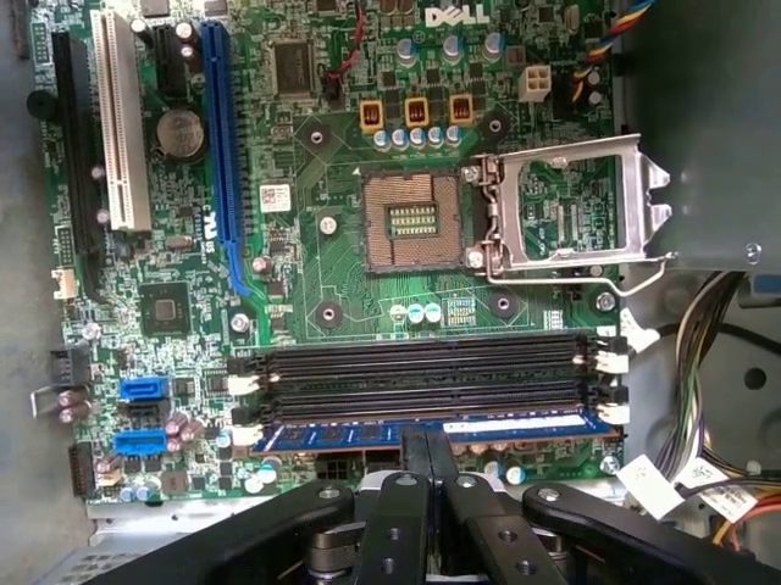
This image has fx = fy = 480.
Locate the bare socket with one point. If something is missing from the image, reply 'none'.
=> (411, 218)
ram visible? Return a boolean.
=> true
What's the camera's distance to the board at (330, 262)? If something is missing from the image, reply 'none'.
=> 207 mm, roughly.
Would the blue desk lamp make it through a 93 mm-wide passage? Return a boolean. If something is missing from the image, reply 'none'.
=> none
